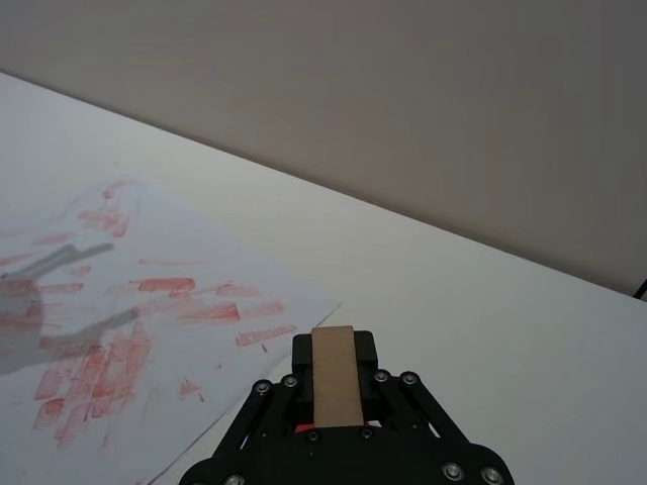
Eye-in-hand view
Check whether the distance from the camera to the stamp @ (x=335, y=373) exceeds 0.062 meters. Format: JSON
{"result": true}

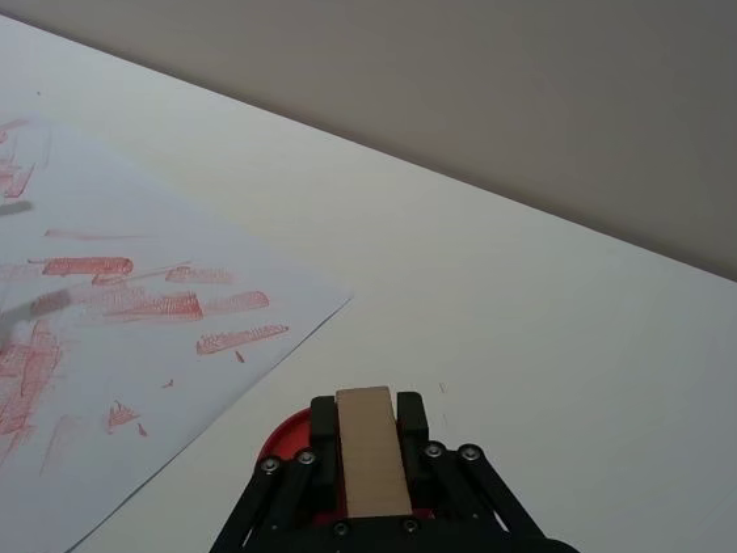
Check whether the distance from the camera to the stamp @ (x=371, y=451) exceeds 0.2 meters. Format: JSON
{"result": false}

